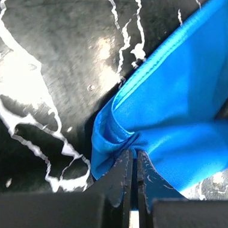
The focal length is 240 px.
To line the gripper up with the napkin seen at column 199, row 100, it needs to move 0.049 m to the right.
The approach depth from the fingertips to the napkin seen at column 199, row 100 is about 0.056 m.
